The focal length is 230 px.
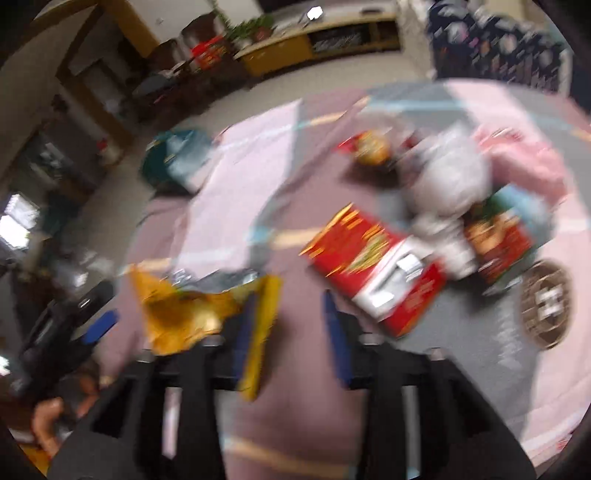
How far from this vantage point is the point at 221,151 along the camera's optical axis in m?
0.343

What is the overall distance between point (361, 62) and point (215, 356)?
2.037m

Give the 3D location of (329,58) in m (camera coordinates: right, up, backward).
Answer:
(0.330, 1.643, -1.566)

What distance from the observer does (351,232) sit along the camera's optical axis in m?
0.167

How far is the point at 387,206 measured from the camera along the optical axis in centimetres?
19.6

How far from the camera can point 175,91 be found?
1.765m

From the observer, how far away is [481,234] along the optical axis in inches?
4.64

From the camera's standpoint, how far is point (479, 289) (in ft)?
0.426

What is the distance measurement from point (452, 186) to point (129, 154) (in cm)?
405.0

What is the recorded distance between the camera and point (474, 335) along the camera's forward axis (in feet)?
0.383

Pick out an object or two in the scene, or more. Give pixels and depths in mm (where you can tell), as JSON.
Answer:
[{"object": "green gift bag", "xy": [177, 162], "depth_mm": 280}, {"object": "white plastic bag", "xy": [446, 181], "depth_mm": 117}, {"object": "round brown coaster", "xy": [546, 302]}, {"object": "yellow snack bag", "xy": [184, 314]}, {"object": "pink bag", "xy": [525, 162]}]

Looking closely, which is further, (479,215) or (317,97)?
(317,97)

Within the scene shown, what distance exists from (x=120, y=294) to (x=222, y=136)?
33.8 cm

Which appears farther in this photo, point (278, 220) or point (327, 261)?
point (278, 220)

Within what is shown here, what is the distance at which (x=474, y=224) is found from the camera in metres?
0.122

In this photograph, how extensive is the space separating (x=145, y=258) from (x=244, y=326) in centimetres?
30.4

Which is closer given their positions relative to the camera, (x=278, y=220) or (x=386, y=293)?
(x=386, y=293)

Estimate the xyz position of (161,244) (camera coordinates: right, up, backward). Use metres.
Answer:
(-0.198, -0.008, -0.301)
